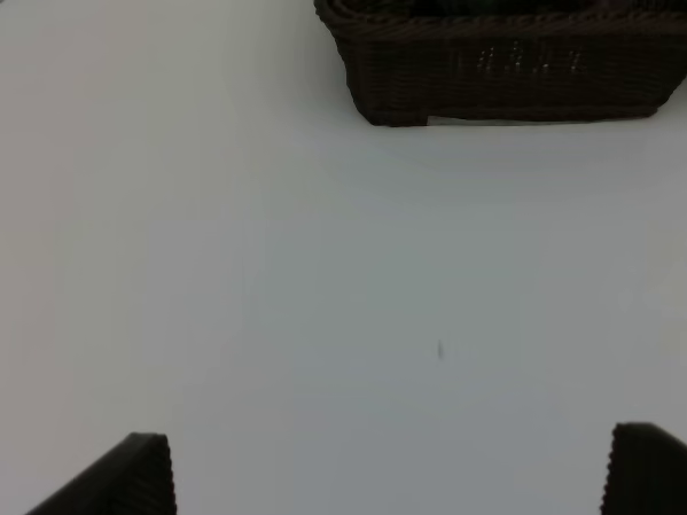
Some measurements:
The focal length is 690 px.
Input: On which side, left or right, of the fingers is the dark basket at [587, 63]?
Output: Right
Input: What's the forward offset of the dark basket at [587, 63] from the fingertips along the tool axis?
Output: Around 41 centimeters
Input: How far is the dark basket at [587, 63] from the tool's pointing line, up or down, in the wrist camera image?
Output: 2 centimeters up
